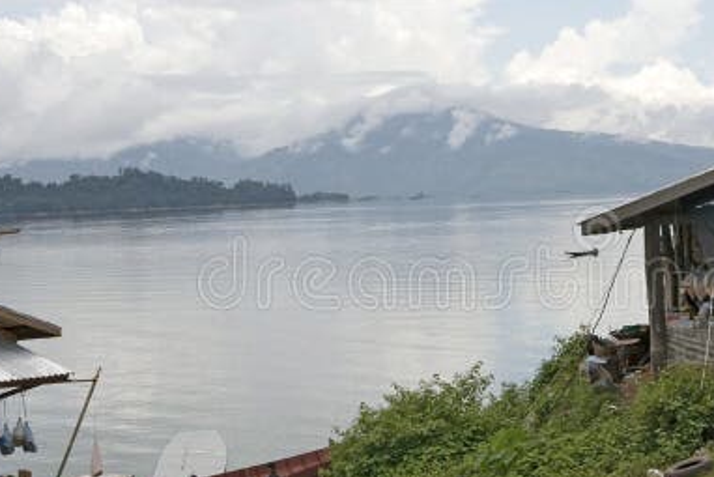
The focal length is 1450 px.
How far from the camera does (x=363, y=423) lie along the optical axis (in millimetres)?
21444

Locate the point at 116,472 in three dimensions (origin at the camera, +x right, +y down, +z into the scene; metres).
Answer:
(-6.13, 6.00, 37.75)

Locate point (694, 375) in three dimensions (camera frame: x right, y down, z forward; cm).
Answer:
(419, 170, 1773)

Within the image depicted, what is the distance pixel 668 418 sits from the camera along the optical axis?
17.0 metres

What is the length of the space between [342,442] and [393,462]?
1.51m

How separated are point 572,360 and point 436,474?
18.6 feet

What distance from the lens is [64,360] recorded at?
194ft

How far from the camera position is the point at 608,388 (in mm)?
20494

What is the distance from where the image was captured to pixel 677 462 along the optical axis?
15696mm

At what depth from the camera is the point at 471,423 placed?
20701 millimetres

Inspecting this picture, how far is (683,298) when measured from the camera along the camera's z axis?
20.6 m

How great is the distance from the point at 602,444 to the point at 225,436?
92.1 feet

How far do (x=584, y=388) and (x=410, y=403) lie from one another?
255cm

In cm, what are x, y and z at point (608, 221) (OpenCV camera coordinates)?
(364, -24, 2075)

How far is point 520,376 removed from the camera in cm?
4816

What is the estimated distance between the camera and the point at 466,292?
7906 centimetres
